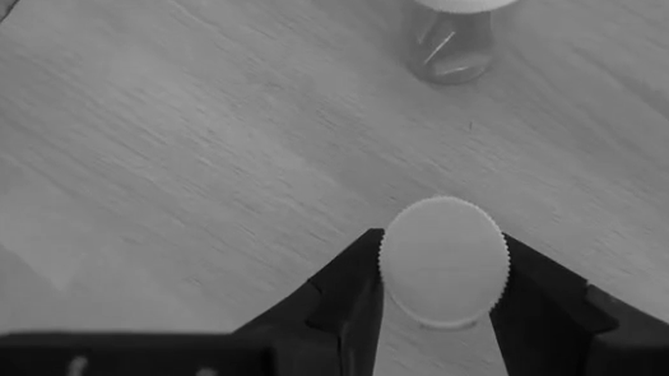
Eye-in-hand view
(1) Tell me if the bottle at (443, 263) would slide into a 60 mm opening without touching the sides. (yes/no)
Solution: Yes
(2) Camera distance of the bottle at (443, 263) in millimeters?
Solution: 84 mm
